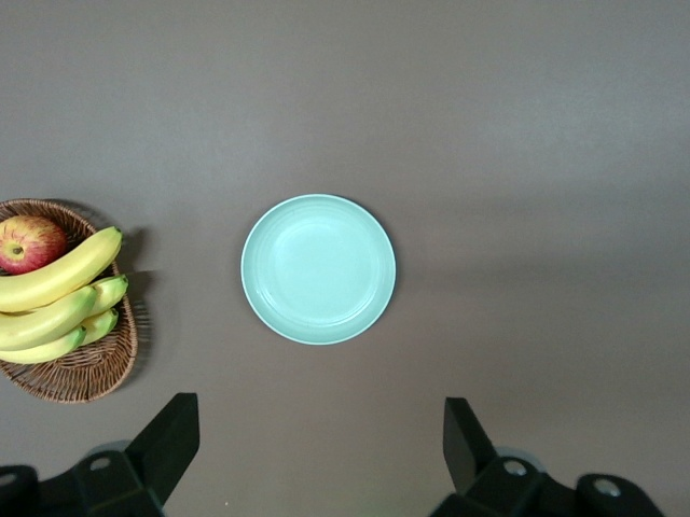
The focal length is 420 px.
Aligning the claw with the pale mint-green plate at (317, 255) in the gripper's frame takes 3.1 centimeters left and 3.7 centimeters up.
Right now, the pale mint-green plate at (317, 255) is 39.9 centimeters from the gripper tips.
